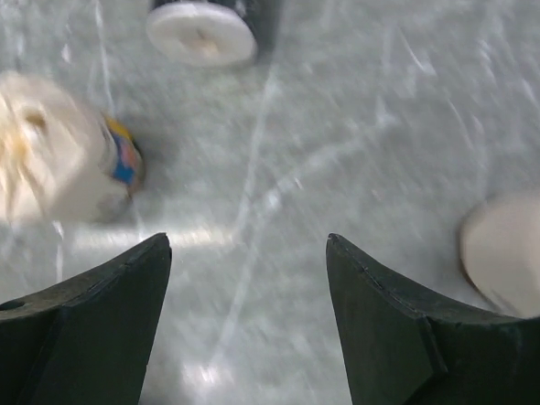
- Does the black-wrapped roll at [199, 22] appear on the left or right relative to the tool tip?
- I'm going with left.
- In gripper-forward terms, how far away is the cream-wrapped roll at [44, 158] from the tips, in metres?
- 0.107m in the pointing direction.
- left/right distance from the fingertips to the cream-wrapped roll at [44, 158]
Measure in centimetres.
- Around 15.3cm left.
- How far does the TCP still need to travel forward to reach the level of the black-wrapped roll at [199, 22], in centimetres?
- Around 23.3cm to go.
